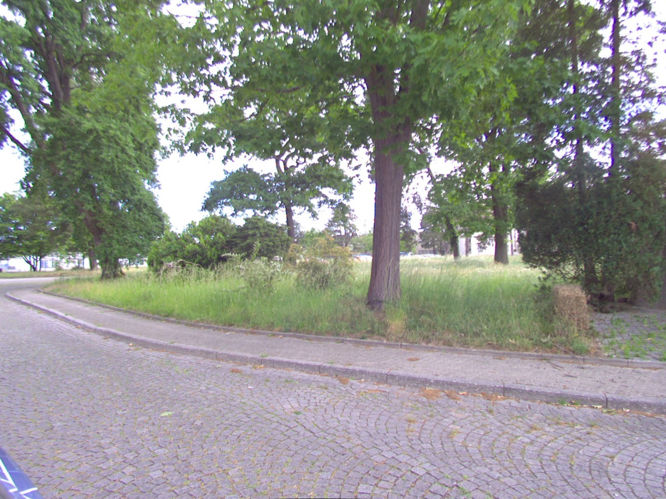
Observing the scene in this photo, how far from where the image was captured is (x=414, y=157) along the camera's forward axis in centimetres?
583

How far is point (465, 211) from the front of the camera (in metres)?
31.5

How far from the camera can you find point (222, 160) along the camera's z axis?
6.76m

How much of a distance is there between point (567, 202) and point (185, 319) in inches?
364

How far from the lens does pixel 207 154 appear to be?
6365 millimetres

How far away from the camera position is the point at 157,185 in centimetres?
5639

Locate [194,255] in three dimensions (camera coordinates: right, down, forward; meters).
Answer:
(-6.94, 0.32, 20.68)

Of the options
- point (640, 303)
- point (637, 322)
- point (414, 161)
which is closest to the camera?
point (414, 161)

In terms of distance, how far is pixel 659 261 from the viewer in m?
8.90

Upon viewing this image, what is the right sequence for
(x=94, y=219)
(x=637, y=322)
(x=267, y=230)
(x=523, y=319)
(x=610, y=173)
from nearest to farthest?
(x=523, y=319) → (x=637, y=322) → (x=610, y=173) → (x=267, y=230) → (x=94, y=219)

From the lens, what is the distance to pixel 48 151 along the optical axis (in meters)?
20.3

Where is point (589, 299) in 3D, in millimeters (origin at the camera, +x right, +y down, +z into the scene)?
(3933, 746, 6464)

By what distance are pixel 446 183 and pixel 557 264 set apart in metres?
25.2

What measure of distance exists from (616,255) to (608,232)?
0.48 metres

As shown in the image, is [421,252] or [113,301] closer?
[421,252]

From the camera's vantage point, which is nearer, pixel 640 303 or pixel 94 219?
pixel 640 303

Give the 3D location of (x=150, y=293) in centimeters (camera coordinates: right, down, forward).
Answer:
(-539, 128, 1218)

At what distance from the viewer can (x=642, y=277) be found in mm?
9072

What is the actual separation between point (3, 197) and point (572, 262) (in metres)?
68.5

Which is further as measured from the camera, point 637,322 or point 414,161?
point 637,322

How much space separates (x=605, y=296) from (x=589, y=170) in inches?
142

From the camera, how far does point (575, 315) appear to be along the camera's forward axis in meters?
6.52

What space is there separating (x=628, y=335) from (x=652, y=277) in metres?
3.07
